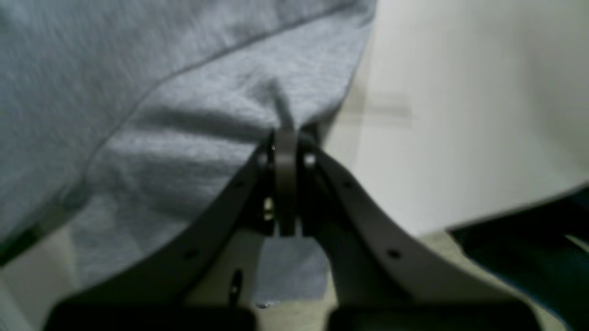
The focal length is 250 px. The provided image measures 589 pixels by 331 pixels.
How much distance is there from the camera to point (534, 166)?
144 mm

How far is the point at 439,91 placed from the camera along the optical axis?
14.0 centimetres

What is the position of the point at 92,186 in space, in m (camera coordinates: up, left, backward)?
(-0.012, 0.120, -0.148)

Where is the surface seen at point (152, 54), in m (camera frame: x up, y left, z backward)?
(0.062, 0.079, -0.138)

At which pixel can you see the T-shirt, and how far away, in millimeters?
[161, 114], 140 millimeters

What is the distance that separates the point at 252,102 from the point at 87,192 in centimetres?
11.3

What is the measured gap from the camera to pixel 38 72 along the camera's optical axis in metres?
0.138

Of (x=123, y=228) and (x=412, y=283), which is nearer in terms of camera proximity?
(x=412, y=283)

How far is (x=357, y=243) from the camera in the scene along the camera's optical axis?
0.064 meters

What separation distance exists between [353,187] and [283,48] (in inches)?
3.60

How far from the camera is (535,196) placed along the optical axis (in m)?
0.148

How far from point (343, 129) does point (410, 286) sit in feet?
0.357

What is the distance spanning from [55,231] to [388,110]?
0.221 m

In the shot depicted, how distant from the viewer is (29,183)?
0.147 m

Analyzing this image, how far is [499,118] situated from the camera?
0.461 feet

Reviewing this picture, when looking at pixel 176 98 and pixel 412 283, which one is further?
pixel 176 98

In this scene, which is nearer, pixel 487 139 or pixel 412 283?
pixel 412 283

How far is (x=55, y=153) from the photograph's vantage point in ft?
0.476
